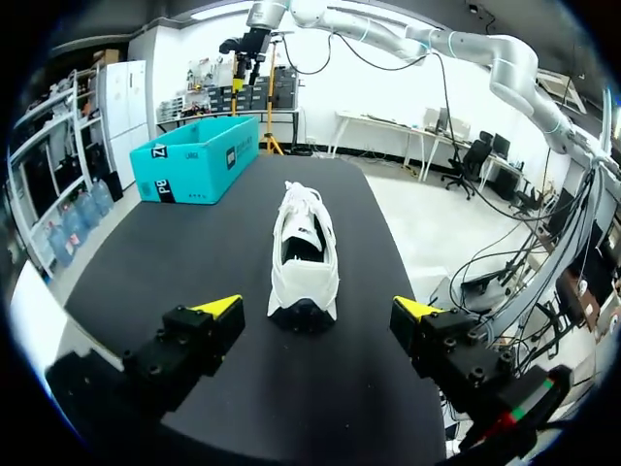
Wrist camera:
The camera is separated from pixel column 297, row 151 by 242 centimetres.
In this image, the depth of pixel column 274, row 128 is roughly 293 centimetres.
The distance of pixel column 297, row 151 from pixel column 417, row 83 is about 231 centimetres.
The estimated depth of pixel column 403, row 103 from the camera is 259 centimetres.
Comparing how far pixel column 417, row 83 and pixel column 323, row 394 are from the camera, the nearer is pixel column 323, row 394.
